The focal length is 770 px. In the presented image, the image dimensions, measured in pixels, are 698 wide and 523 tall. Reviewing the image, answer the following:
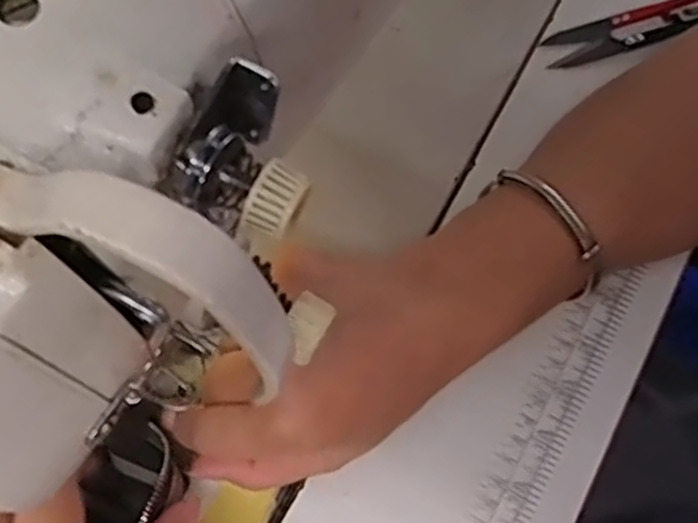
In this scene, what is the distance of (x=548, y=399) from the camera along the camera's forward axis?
13.77 inches

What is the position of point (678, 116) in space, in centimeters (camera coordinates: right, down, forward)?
(14.1, -6.2, 34.0)

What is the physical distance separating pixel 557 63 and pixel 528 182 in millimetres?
111

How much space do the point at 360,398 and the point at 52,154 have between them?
0.562 feet

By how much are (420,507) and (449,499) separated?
0.52 inches

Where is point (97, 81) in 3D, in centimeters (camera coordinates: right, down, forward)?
(-4.5, -3.2, 13.6)

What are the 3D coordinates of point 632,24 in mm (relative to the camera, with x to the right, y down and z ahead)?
(146, -122, 409)

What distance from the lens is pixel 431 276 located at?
306 millimetres

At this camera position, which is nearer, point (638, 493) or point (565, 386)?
point (565, 386)

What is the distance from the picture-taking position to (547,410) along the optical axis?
1.144 feet

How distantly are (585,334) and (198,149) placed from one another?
263 millimetres

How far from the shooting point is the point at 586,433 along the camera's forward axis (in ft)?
1.151

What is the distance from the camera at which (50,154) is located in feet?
0.436

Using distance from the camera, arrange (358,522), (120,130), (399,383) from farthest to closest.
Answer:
(358,522) → (399,383) → (120,130)

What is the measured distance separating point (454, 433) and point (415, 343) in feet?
0.237

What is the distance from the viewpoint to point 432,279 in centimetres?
30.4

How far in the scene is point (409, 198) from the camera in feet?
1.226

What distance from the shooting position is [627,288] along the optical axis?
36.3 centimetres

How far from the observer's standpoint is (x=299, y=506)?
12.81 inches

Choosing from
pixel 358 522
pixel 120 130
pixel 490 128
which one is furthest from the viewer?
pixel 490 128

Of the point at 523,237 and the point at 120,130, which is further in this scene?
the point at 523,237

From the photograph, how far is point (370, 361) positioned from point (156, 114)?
0.161 m
